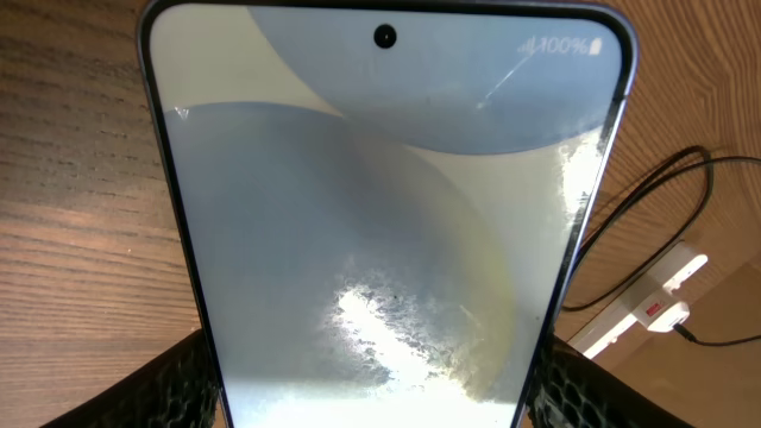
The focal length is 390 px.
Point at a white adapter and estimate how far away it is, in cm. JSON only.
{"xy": [646, 303], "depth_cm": 46.6}
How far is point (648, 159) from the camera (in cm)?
29.9
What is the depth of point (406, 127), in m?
0.063
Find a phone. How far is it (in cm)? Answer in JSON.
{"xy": [387, 130], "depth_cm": 6.3}
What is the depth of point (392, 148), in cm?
6.4
